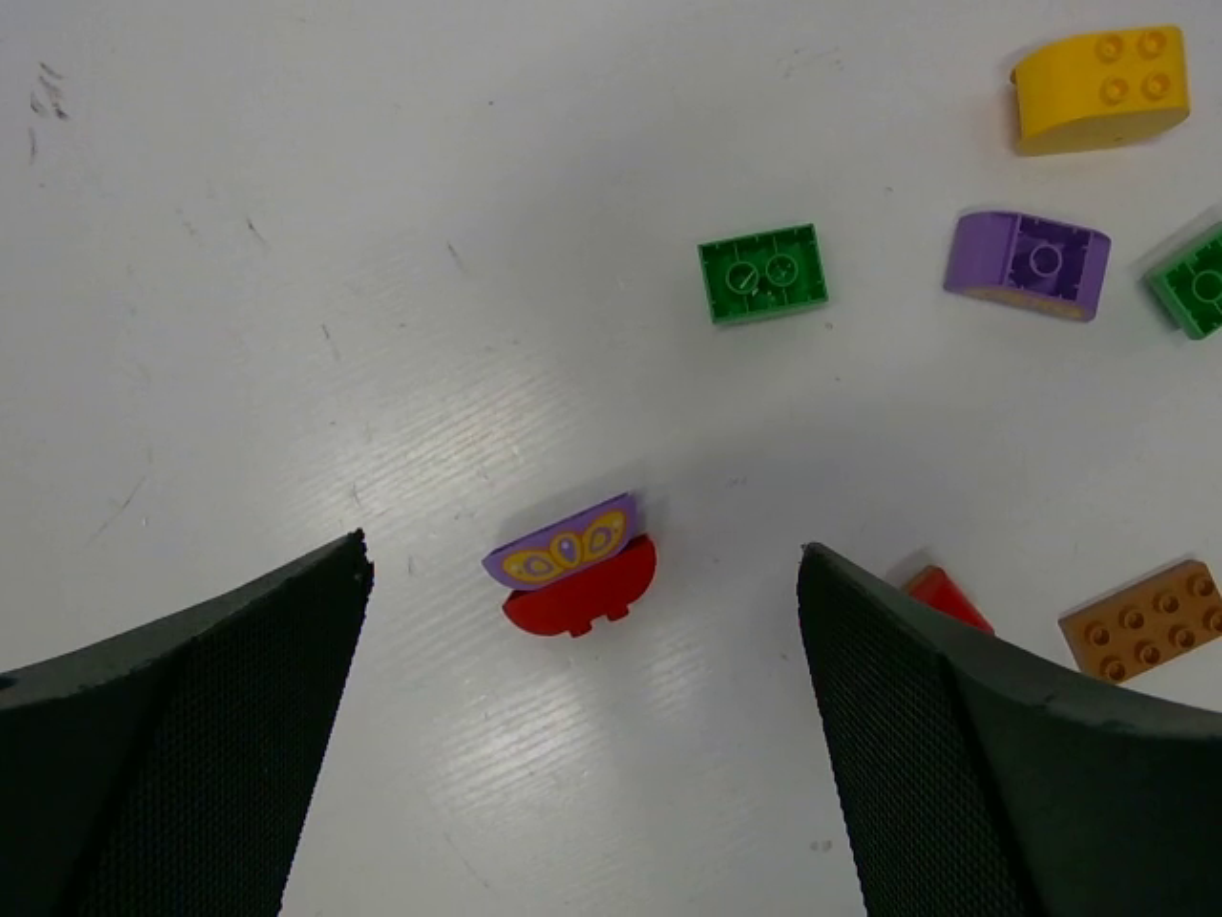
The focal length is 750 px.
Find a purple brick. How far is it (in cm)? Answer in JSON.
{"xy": [1016, 258], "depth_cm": 29.8}
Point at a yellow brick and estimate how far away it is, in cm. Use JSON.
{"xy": [1096, 90], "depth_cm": 28.1}
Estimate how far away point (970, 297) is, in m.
0.316
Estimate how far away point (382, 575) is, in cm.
31.9
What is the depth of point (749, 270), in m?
0.300
